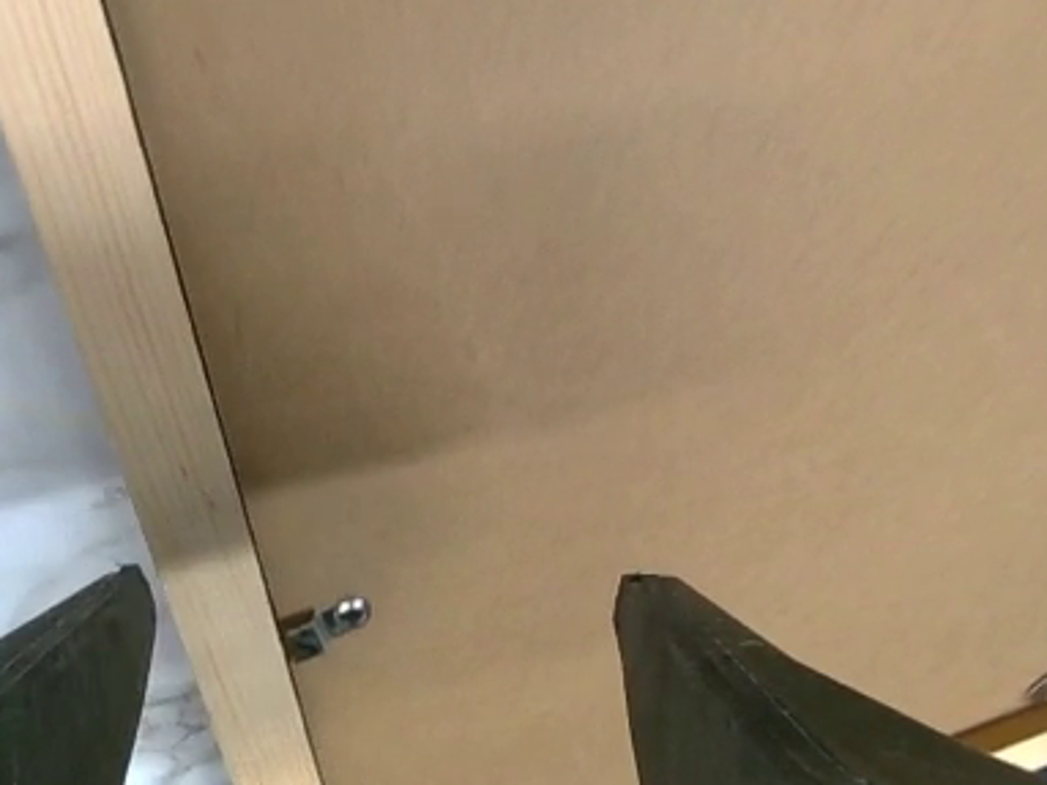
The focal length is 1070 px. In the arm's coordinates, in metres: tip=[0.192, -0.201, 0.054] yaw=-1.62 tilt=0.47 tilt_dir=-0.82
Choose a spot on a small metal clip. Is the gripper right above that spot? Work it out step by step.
Small metal clip: at (307, 630)
Going straight down, the gripper lands at: (334, 485)
Error right in the picture ≈ -0.007 m
Error up in the picture ≈ -0.028 m
Picture right, in the arm's axes = (cos(yaw), sin(yaw)) = (cos(-1.62), sin(-1.62)) = (-0.049, -0.999)
Picture up, in the arm's axes = (-sin(yaw), cos(yaw)) = (0.999, -0.049)
Move = error right × picture right + error up × picture up = -0.007 × (-0.049, -0.999) + (-0.028) × (0.999, -0.049) = (-0.028, 0.008) m
New position = tip + move = (0.192, -0.201) + (-0.028, 0.008) = (0.164, -0.193) m
Length of the move = √((-0.028)² + 0.008²) = 0.029 m
Lined up (within 0.02 m)? 0.029 ≥ 0.02, so no
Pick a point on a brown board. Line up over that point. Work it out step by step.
Brown board: at (769, 201)
Going straight down, the gripper lands at: (334, 485)
Error right in the picture ≈ 0.076 m
Error up in the picture ≈ 0.039 m
Picture right, in the arm's axes = (cos(yaw), sin(yaw)) = (cos(-1.62), sin(-1.62)) = (-0.049, -0.999)
Picture up, in the arm's axes = (-sin(yaw), cos(yaw)) = (0.999, -0.049)
Move = error right × picture right + error up × picture up = 0.076 × (-0.049, -0.999) + 0.039 × (0.999, -0.049) = (0.035, -0.078) m
New position = tip + move = (0.192, -0.201) + (0.035, -0.078) = (0.227, -0.279) m
Length of the move = √(0.035² + (-0.078)²) = 0.085 m
Lined up before moving (within 0.02 m)? 0.085 ≥ 0.02, so no
